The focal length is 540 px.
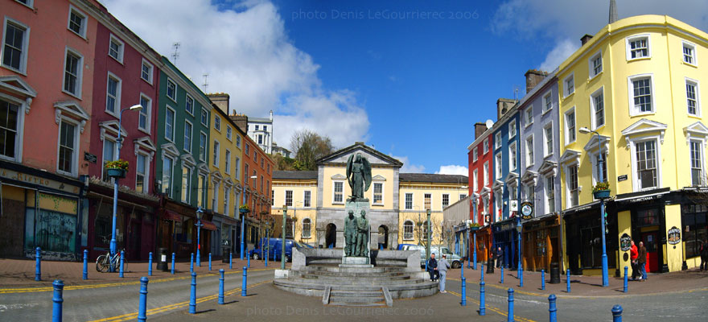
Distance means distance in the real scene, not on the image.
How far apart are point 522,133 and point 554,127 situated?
17.6 feet

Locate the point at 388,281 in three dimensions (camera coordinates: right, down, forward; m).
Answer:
(1.10, 3.86, 17.44)

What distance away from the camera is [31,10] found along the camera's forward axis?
22.0 m

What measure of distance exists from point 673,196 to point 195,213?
30440mm

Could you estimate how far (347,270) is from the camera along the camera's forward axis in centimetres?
1875

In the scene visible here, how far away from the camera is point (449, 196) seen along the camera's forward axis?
6594 cm

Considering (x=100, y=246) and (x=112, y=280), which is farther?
(x=100, y=246)

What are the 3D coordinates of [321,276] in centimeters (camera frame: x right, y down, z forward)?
(-107, 378, 1778)

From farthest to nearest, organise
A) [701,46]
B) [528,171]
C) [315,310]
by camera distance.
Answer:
[528,171] → [701,46] → [315,310]

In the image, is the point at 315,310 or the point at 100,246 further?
the point at 100,246

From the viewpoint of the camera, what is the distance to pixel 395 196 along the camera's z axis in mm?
61656

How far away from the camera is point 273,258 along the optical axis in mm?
43156

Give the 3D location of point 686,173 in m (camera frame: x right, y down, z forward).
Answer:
(14.62, 0.55, 23.89)

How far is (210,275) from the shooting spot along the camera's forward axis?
2448cm

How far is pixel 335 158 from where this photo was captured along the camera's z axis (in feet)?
204

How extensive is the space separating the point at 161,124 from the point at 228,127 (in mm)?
14633

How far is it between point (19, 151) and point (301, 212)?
1759 inches

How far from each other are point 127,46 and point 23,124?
31.9ft

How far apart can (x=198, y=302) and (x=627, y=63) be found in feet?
72.7

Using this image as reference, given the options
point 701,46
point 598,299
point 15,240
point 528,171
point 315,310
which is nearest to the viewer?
point 315,310

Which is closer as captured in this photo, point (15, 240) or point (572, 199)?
point (15, 240)

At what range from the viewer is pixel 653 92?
81.3ft

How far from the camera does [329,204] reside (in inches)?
2414
